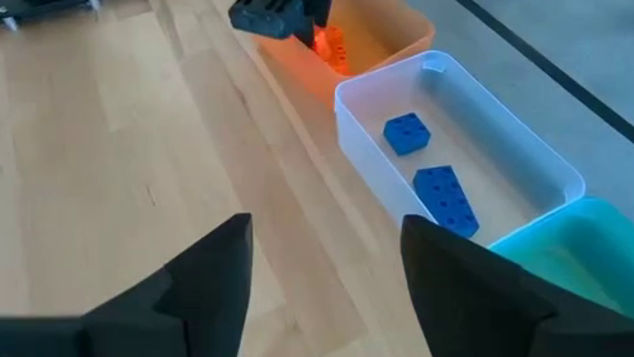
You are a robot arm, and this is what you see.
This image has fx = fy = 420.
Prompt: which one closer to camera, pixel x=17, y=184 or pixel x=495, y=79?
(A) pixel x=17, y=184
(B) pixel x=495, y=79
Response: (A)

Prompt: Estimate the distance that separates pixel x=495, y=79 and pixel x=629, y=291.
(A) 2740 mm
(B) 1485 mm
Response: (B)

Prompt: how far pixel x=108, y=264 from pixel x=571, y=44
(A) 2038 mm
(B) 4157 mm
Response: (A)

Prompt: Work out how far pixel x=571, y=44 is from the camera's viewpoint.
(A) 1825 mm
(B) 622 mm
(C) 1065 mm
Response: (A)

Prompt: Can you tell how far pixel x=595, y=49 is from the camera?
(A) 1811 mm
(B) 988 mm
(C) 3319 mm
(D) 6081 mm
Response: (A)

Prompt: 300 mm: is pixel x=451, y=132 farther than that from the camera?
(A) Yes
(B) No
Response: (A)

